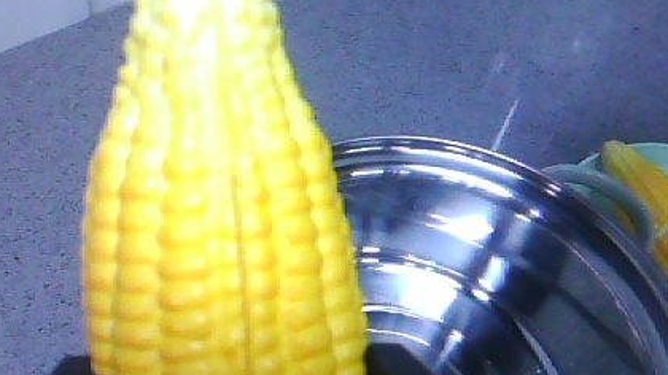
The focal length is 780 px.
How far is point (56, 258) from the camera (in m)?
0.501
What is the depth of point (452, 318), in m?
0.432
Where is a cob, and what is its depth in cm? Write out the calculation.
Pixel: (223, 302)
Endpoints: (82, 263), (353, 258)
Size in pixels = sqrt((353 - 82)^2 + (263 - 258)^2) = 271 px
Real size ≈ 3.7 cm
Depth = focal length * real size / size in pixels = 780 * 3.7 / 271 = 10.6 cm
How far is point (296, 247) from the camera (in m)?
0.101
